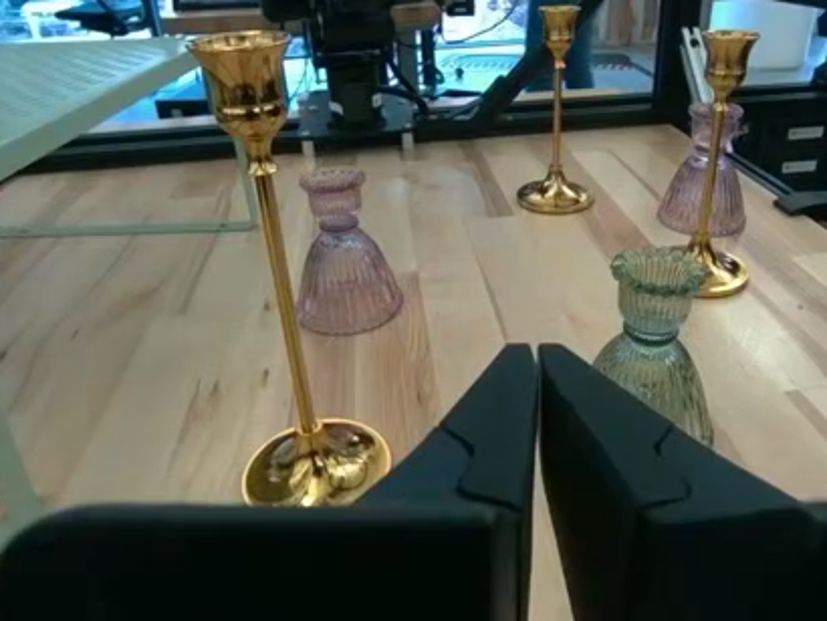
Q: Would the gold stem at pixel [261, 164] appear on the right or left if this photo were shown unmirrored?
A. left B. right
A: A.
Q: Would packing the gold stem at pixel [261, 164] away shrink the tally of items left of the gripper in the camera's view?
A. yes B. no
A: A.
